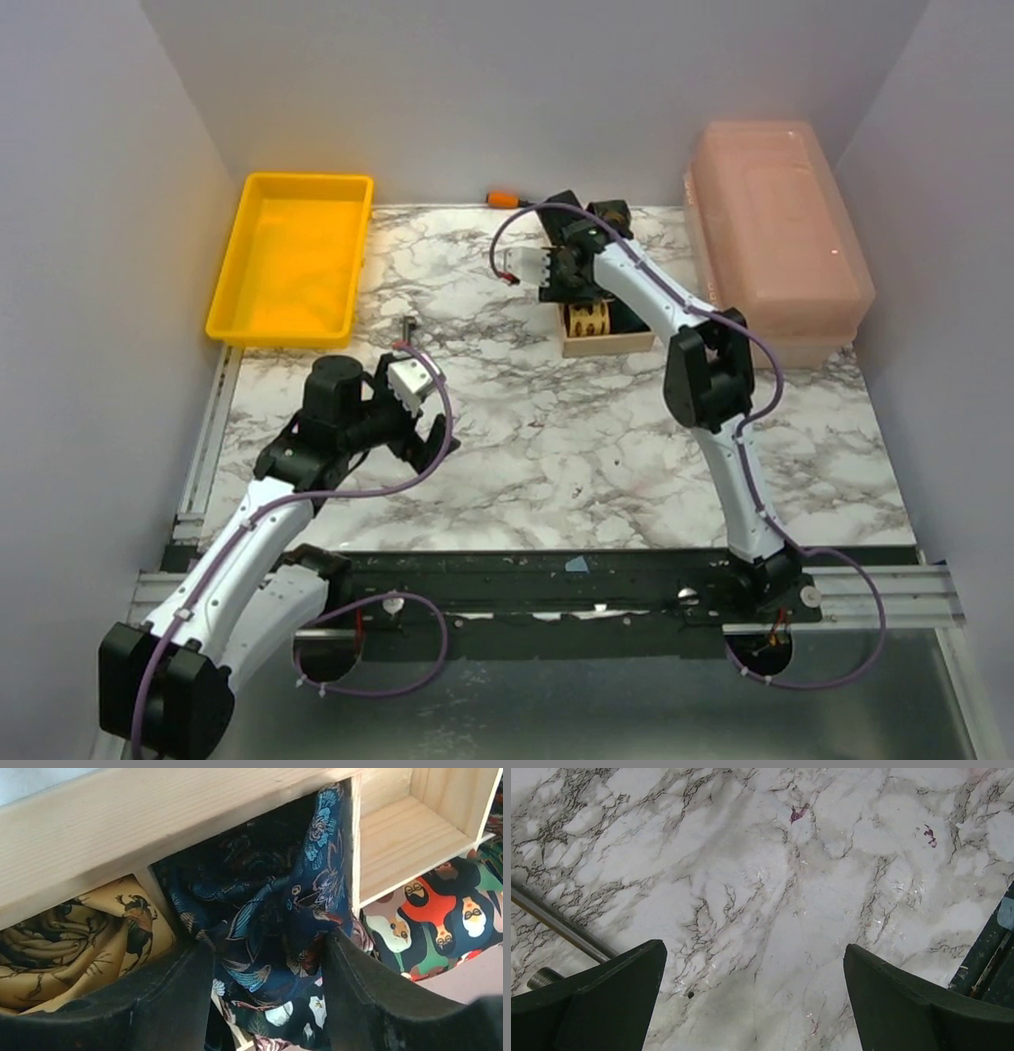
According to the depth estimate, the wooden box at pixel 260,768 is twelve centimetres from the camera.
